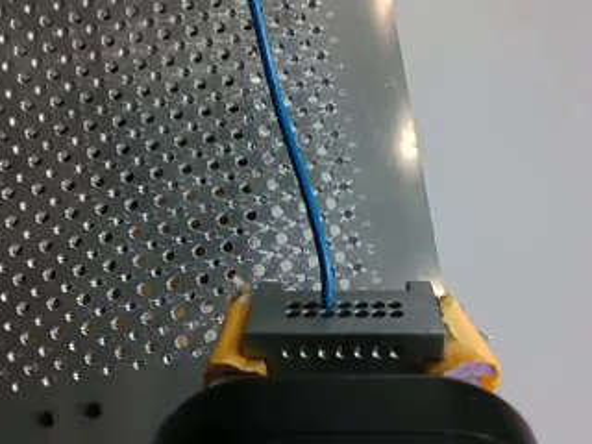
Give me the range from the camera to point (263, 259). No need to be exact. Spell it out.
forty centimetres
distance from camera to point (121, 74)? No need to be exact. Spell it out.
forty-one centimetres
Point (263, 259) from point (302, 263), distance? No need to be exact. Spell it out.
three centimetres
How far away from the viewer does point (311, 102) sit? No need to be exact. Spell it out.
forty-two centimetres
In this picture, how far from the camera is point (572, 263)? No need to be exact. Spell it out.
forty-two centimetres
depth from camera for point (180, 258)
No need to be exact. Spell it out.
forty centimetres
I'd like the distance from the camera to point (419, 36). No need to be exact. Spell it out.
forty-three centimetres
